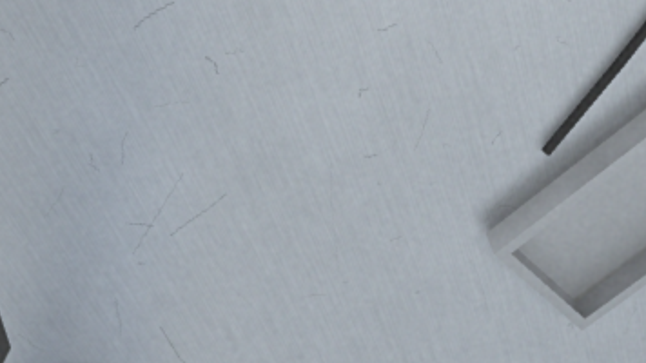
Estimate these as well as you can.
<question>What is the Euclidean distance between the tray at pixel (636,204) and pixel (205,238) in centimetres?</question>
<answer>Approximately 21.4 cm</answer>
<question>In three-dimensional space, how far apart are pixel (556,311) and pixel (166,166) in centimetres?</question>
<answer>Approximately 22.5 cm</answer>
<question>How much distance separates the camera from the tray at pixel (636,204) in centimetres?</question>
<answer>Approximately 47.2 cm</answer>
